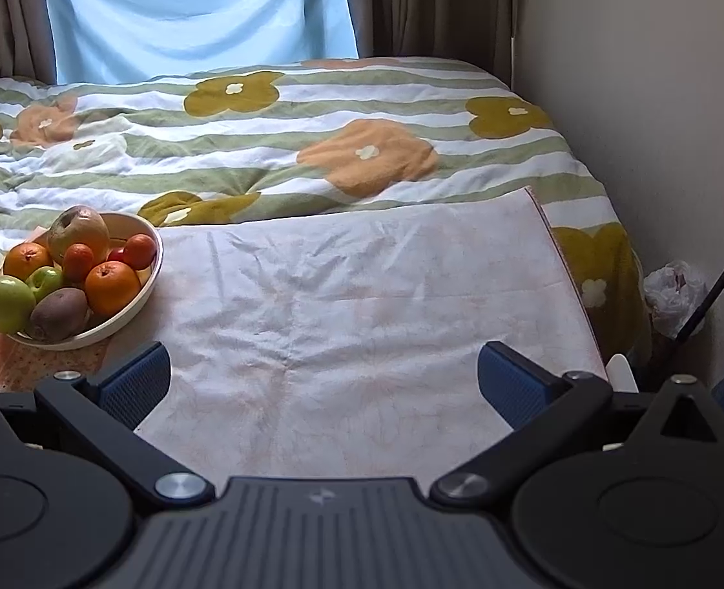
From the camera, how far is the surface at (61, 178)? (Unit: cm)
94.6 cm
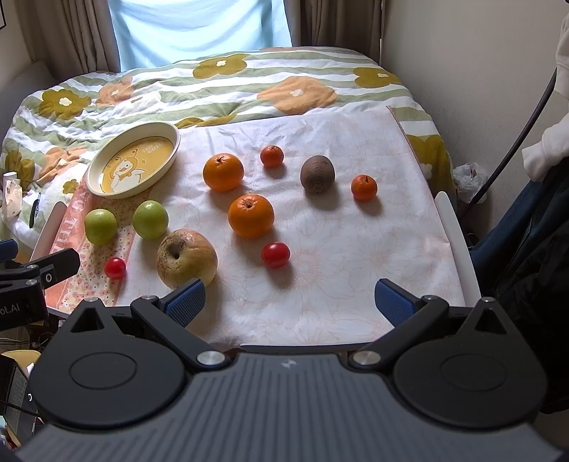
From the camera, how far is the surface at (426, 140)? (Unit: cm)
68.8 cm
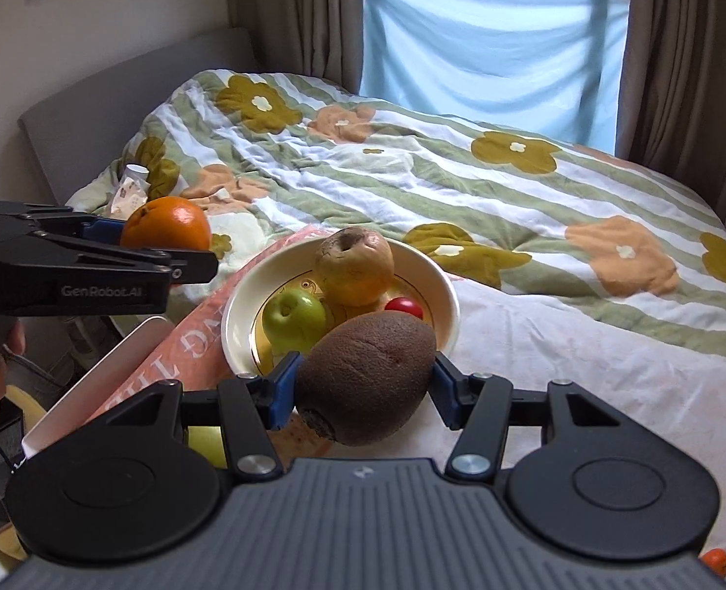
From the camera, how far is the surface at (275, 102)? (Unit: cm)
115.3 cm
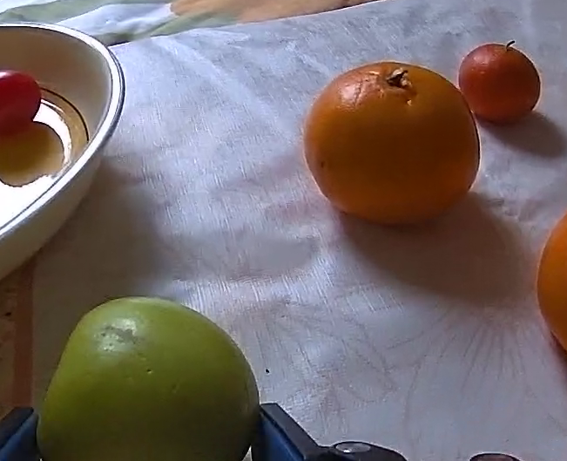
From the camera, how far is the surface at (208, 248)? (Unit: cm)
22.0 cm
